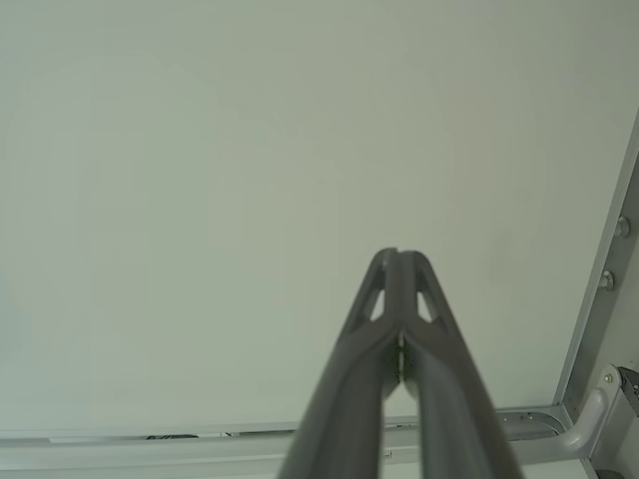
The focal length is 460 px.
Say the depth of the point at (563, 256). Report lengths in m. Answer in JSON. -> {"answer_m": 0.69}
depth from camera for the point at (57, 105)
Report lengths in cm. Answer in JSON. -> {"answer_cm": 62}
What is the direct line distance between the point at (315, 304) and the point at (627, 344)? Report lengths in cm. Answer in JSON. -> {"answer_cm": 55}
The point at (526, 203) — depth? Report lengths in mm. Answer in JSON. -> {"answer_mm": 652}
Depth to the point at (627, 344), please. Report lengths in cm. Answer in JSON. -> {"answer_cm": 73}
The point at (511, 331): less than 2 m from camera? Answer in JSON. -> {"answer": true}
